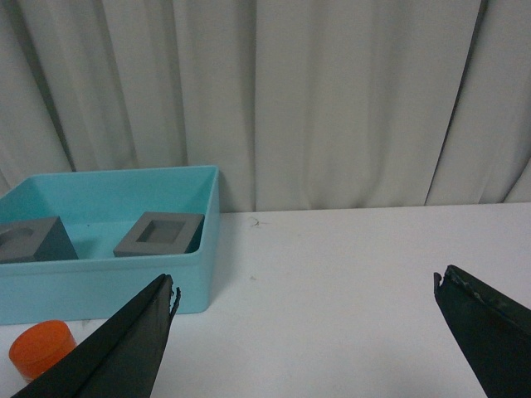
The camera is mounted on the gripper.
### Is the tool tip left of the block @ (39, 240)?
no

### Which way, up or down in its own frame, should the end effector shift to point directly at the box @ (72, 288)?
down

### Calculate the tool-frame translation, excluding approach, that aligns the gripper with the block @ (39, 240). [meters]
0.301 m left, 0.182 m down

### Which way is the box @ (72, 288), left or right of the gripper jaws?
left

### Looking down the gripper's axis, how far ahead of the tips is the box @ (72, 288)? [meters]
0.200 m

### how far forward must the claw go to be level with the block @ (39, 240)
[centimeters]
26.3 cm

